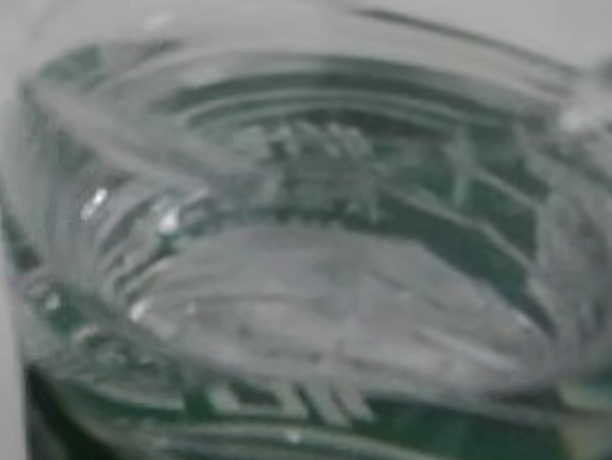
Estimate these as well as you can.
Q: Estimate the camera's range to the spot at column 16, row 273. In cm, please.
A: About 21.6 cm.
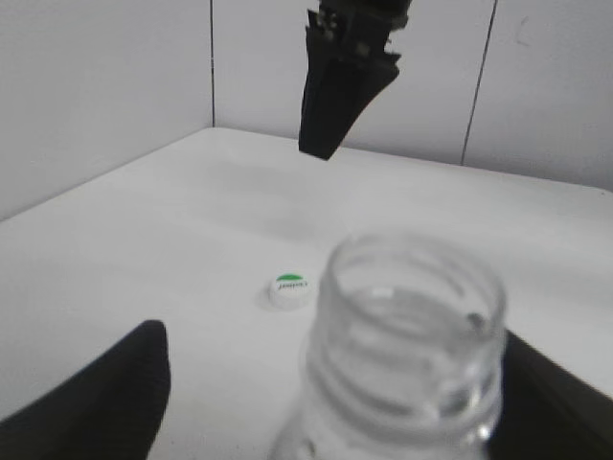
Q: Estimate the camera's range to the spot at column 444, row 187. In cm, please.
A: About 57.2 cm.
